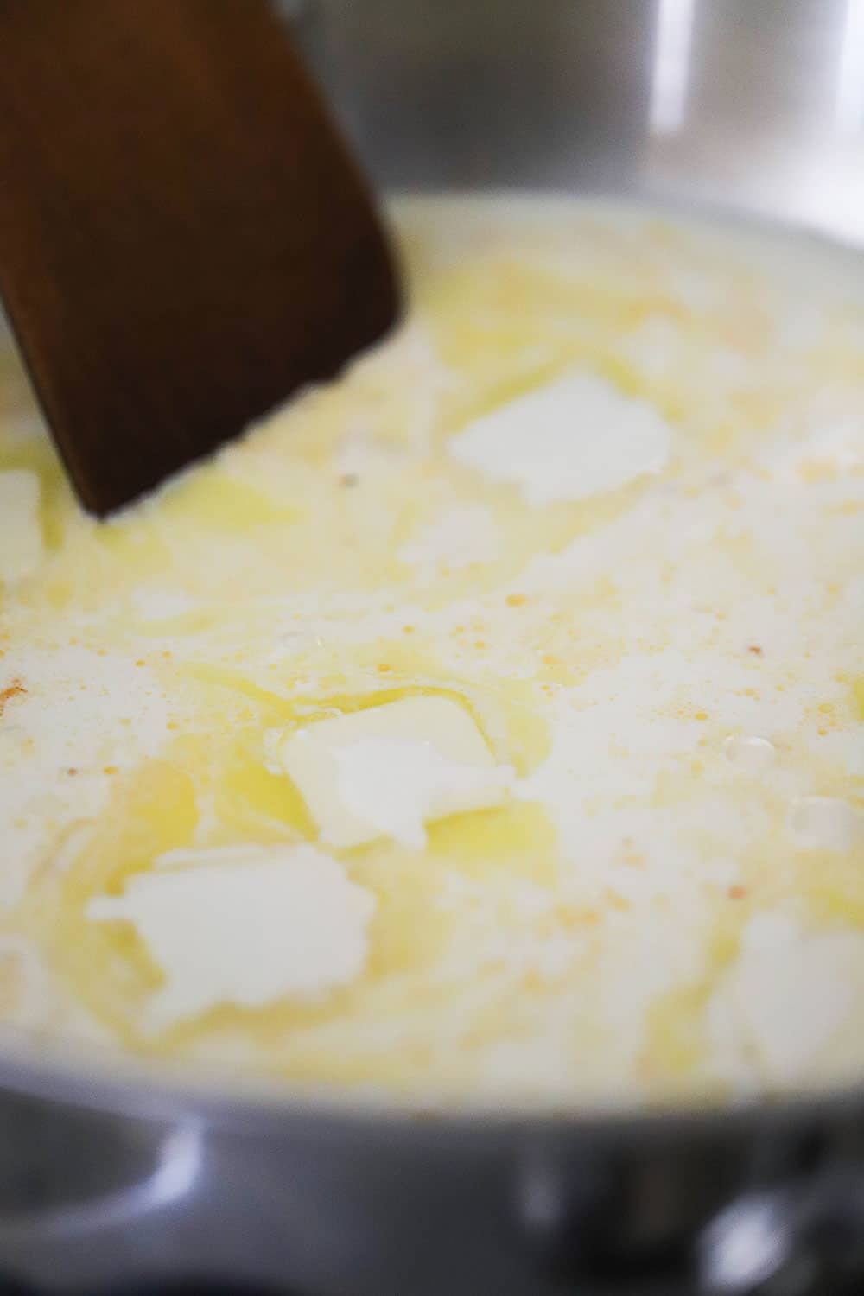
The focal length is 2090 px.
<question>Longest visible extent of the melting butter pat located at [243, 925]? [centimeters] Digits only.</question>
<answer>3.4</answer>
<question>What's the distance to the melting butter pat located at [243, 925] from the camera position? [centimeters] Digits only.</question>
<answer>25.4</answer>
